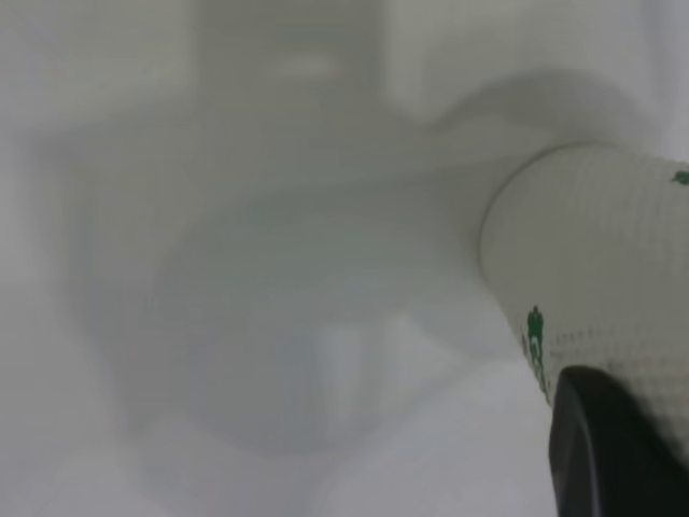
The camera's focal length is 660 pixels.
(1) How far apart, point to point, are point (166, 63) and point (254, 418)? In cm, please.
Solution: 12 cm
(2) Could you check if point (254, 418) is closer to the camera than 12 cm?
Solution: no
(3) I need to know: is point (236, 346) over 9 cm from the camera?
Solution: yes
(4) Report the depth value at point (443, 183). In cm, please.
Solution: 21 cm
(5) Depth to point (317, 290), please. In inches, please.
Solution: 9 in
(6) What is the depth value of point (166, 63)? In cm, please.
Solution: 19 cm
